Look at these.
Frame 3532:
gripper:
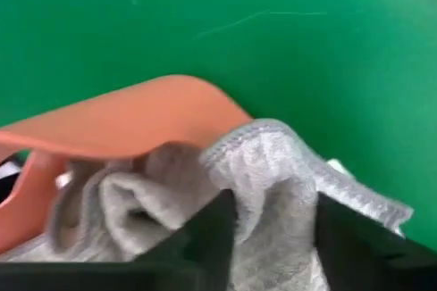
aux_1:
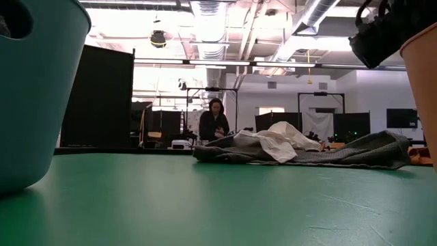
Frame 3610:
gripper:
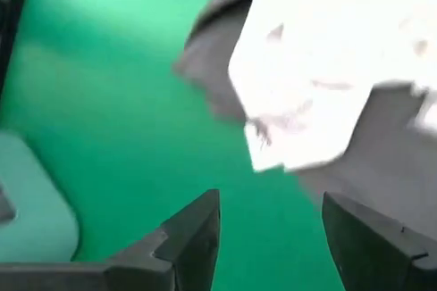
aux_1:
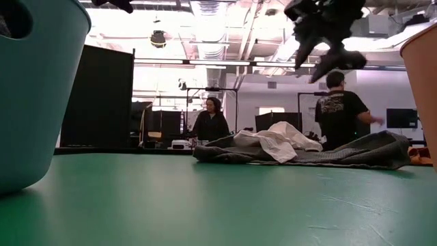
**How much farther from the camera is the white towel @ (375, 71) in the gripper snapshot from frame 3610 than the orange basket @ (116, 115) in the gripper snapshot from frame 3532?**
7.2cm.

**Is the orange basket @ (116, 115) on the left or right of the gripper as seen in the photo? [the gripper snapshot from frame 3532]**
Left.

